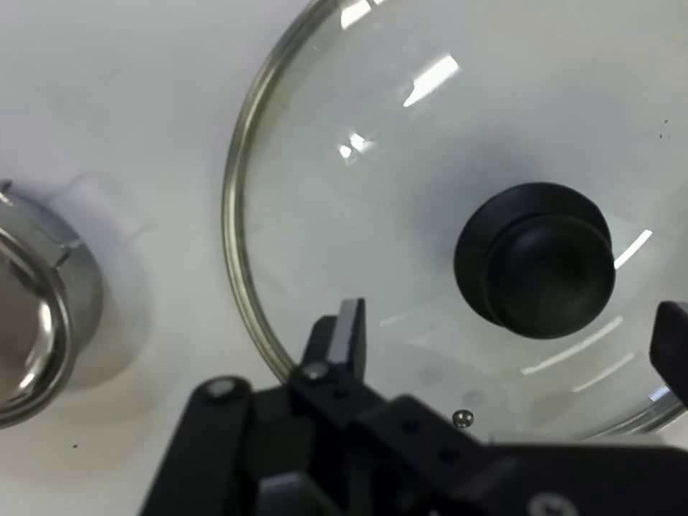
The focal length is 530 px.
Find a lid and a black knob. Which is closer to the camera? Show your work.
Lid: at (524, 167), depth ≈ 23.6 cm
Black knob: at (533, 249), depth ≈ 18.5 cm
Comparison: 18.5 < 23.6
Closer: black knob
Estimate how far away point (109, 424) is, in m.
0.267
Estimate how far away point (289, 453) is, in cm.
10.2
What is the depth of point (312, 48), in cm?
21.3
